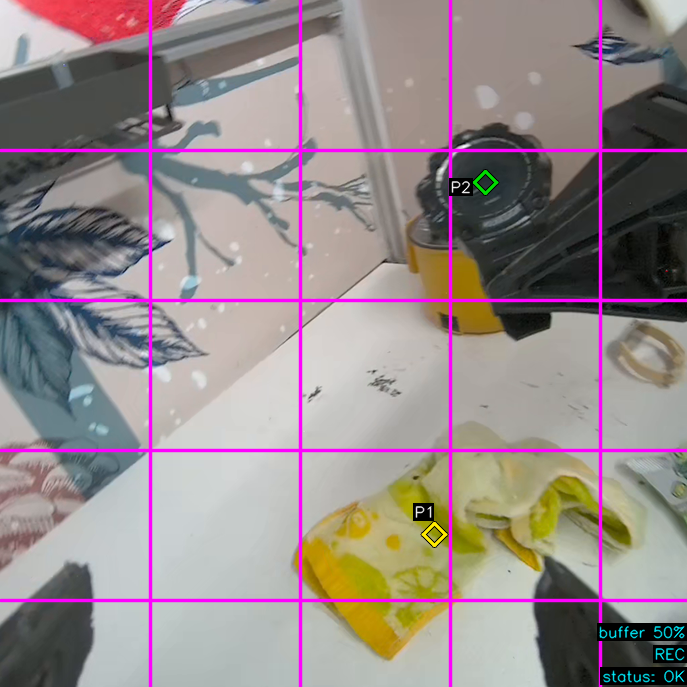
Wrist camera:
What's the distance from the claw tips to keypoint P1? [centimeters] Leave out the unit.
30.6

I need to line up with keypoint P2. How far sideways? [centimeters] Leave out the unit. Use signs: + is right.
+7.6

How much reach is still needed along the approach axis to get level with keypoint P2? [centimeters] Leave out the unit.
13.9

